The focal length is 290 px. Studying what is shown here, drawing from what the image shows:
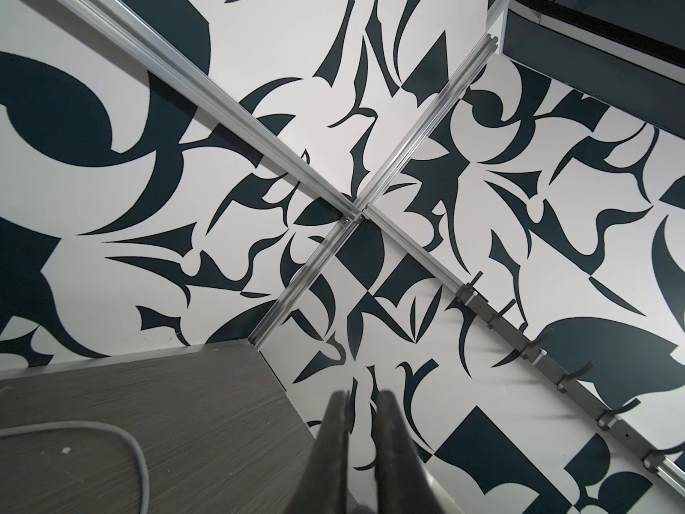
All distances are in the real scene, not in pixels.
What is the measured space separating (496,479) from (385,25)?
0.822m

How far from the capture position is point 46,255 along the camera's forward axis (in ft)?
1.161

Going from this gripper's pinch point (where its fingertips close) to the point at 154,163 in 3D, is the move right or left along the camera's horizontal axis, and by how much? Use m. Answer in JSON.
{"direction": "left", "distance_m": 0.240}

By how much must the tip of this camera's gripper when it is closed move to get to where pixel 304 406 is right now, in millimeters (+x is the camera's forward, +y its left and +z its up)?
(656, 101, -310)

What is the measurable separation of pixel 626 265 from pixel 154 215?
0.825m

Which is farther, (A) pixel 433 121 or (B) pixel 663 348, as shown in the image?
(A) pixel 433 121

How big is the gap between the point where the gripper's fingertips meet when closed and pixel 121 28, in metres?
0.345

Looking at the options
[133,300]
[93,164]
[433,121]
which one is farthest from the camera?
[433,121]

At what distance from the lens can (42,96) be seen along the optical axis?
269 mm

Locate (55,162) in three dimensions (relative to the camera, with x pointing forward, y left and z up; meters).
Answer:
(0.305, 0.291, 0.091)

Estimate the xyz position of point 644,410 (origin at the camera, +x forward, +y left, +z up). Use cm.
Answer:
(49.0, -53.8, -25.6)

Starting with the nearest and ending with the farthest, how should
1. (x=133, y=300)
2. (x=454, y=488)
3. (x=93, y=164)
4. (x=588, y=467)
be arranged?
(x=93, y=164) < (x=133, y=300) < (x=588, y=467) < (x=454, y=488)

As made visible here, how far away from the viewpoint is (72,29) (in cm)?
25.3

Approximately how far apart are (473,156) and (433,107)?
0.161 metres

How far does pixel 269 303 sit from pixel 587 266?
73.7 centimetres

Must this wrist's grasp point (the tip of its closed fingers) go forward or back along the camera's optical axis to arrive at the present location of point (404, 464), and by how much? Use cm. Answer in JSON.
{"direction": "back", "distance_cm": 3.4}

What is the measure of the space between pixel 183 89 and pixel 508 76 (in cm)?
72.6

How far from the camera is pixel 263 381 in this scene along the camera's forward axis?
69.2 cm

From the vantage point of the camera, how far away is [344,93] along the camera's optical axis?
0.500 metres

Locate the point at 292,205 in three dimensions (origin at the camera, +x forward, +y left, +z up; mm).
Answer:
(604, 103, 102)

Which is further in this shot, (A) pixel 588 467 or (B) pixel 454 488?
(B) pixel 454 488

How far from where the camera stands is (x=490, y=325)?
588 mm

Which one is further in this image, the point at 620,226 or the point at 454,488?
the point at 454,488

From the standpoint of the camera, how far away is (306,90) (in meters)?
0.444

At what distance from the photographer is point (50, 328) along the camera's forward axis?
1.353ft

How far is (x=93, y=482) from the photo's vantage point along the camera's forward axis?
0.355 m

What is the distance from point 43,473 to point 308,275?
21.15 inches
